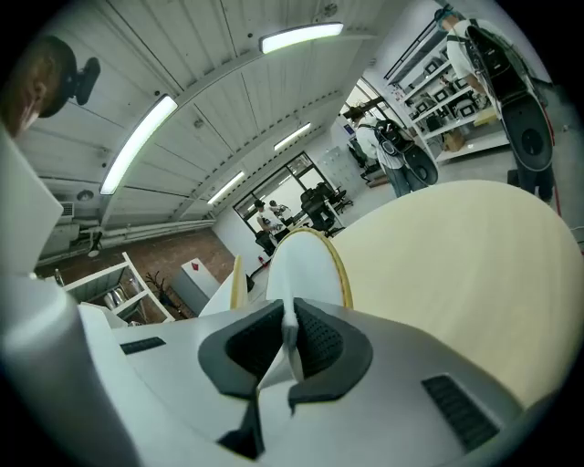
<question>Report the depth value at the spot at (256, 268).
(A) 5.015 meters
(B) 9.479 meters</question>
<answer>A</answer>
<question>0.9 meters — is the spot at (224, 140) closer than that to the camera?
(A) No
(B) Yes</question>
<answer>A</answer>
